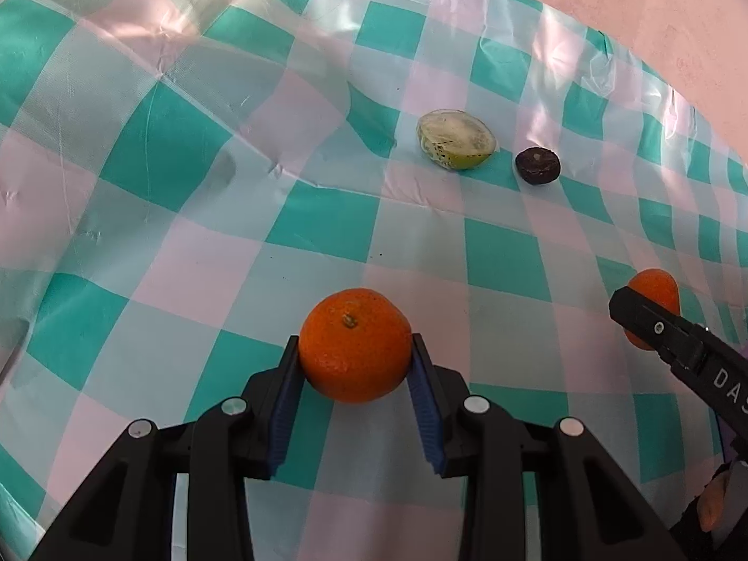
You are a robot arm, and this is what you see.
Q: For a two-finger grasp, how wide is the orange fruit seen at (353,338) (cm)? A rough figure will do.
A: About 4 cm.
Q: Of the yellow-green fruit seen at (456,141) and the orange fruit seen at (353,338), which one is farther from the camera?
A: The yellow-green fruit is further away.
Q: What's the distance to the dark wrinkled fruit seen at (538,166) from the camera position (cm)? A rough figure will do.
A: 24 cm, roughly.
